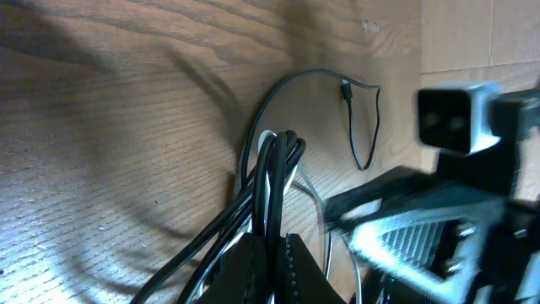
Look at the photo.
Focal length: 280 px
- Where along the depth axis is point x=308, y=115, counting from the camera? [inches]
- 11.6 inches
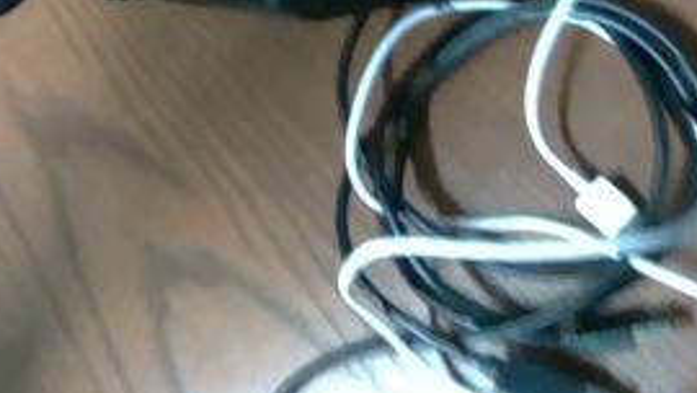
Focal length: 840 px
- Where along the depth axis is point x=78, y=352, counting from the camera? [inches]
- 14.7 inches
